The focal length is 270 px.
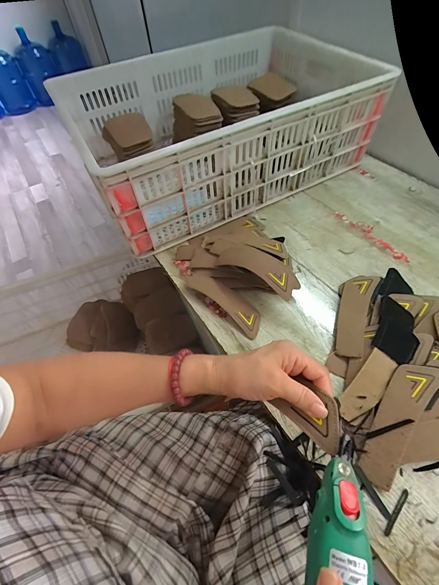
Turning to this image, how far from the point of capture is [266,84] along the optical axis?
823 millimetres

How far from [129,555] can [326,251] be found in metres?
0.513

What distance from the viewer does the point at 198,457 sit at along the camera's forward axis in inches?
13.56

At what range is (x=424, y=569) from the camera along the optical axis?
0.896 feet

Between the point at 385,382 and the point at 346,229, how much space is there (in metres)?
0.330

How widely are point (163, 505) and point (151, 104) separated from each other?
0.908 m

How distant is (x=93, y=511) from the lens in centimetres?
27.3

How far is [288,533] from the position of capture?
0.996 ft

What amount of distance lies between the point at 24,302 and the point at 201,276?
0.563 m

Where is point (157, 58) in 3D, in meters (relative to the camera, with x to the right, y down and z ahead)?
(-0.151, -0.570, 0.663)

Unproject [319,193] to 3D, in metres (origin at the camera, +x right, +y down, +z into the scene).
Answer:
(0.233, -0.230, 0.634)

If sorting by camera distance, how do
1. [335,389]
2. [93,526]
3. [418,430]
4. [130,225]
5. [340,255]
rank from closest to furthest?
[93,526] < [418,430] < [335,389] < [130,225] < [340,255]

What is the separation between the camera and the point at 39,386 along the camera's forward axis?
26.1cm

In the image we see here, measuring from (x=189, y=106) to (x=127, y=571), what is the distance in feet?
3.154

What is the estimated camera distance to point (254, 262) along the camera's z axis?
444 mm

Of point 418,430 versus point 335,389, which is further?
point 335,389

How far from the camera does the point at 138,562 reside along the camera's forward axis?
0.793ft

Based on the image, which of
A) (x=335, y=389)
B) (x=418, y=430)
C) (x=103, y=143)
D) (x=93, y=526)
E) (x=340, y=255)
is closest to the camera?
(x=93, y=526)

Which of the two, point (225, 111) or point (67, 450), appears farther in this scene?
point (225, 111)

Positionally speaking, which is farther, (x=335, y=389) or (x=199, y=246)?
(x=199, y=246)

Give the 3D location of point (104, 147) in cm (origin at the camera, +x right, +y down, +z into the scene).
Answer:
(-31.6, -39.7, 74.7)

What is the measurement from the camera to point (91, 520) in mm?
268

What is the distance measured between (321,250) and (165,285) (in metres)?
0.462
